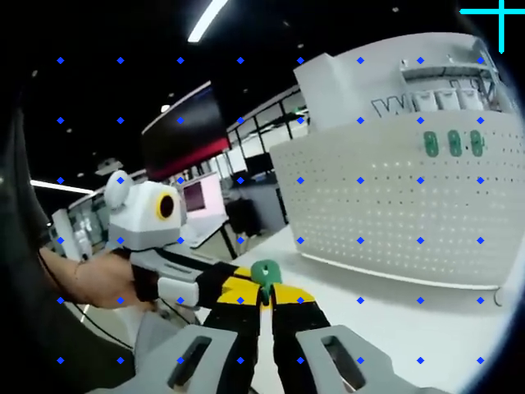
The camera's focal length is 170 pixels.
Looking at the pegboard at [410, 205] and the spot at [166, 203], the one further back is the pegboard at [410, 205].
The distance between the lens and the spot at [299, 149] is 42.1 cm.
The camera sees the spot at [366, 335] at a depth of 21.8 cm.
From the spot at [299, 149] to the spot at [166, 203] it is 35.3 cm.
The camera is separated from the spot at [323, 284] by 40.9 cm.
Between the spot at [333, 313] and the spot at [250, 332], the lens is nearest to the spot at [250, 332].
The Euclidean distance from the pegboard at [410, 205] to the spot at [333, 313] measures 28.0 cm.
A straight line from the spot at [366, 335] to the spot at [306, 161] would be 42.1 cm long.
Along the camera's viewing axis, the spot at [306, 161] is 41.7 cm out.
